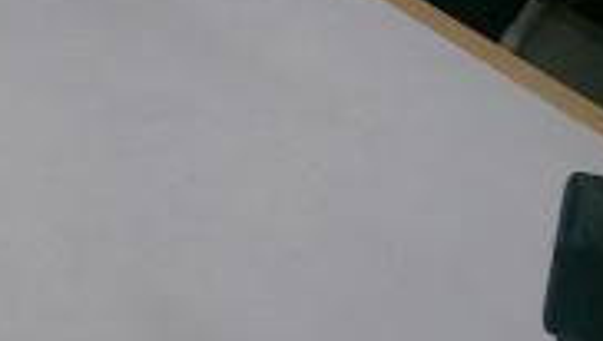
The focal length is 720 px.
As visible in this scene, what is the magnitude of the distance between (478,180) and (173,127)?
14.4 cm

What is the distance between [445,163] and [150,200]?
6.01 inches

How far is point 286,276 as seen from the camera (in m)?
0.238

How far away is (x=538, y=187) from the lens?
357 mm

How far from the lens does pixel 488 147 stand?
0.366 meters

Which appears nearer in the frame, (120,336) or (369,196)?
(120,336)

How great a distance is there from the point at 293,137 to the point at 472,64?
0.174m

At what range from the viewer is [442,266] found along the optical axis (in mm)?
279

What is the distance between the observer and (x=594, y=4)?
170.6cm

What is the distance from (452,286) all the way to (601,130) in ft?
0.848

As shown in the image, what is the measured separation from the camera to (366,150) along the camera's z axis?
31.9 centimetres

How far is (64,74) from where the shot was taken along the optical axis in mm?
268

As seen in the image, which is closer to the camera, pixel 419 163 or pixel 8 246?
pixel 8 246

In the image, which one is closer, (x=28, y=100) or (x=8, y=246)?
(x=8, y=246)

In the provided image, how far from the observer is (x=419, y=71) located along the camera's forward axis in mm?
404

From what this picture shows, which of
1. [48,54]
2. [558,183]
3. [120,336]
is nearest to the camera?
[120,336]

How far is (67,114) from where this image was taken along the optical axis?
25.1 centimetres

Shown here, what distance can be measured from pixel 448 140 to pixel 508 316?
0.107m

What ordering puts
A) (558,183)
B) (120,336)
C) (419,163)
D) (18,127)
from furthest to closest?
(558,183) > (419,163) > (18,127) > (120,336)

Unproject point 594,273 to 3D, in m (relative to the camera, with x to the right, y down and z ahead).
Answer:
(0.035, 0.012, 0.094)

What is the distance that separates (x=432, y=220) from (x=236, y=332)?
4.58 inches

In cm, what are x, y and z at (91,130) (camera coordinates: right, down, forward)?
(-7.6, -1.4, 25.0)

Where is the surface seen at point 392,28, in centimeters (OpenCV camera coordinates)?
(5.1, -8.3, 43.4)
